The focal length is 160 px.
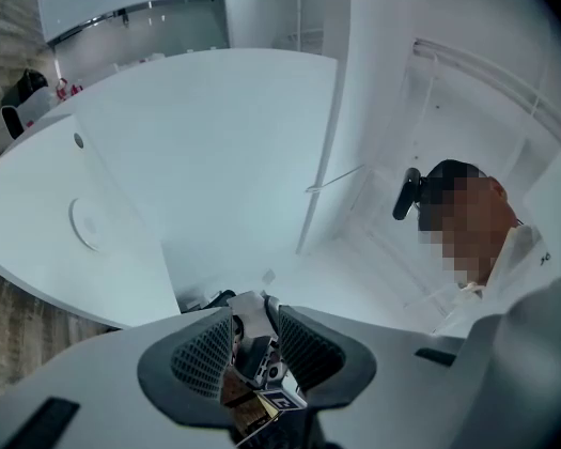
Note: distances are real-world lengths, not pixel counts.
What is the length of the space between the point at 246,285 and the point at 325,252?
1486mm

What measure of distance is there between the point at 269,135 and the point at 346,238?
2.59 m

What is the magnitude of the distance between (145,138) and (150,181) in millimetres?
217

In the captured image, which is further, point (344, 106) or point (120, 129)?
point (344, 106)

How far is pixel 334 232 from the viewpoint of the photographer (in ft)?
9.58

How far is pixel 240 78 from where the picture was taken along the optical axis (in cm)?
60.7

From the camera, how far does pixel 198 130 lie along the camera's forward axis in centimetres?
65.3

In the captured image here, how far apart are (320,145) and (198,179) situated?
1024mm

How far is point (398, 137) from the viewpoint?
1.74 m

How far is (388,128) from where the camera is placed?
5.737 ft

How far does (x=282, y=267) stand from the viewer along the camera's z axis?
2.52 meters

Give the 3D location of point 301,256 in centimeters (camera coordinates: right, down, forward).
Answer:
(36.2, 52.6, 268.2)

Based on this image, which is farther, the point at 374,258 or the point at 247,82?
the point at 374,258

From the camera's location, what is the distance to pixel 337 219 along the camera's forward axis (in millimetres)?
2564

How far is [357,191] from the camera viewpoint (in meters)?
2.35

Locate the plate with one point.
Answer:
(86, 219)

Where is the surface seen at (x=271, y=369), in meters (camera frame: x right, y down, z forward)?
(-0.008, 0.261, 0.233)

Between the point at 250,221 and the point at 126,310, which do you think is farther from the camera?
the point at 250,221
